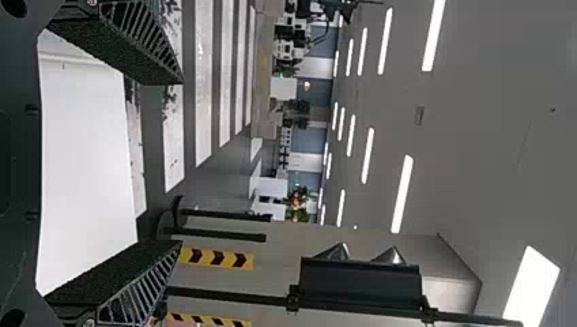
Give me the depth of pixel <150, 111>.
Approximately 2.13 m
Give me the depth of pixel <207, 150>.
Approximately 3.56 m
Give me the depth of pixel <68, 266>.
Approximately 0.46 m
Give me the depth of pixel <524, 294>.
Approximately 1.96 m
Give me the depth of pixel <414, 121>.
Approximately 4.13 m
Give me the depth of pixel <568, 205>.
Approximately 1.72 m
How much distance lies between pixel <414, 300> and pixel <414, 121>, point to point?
Approximately 2.99 m
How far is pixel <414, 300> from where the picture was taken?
Approximately 1.69 m
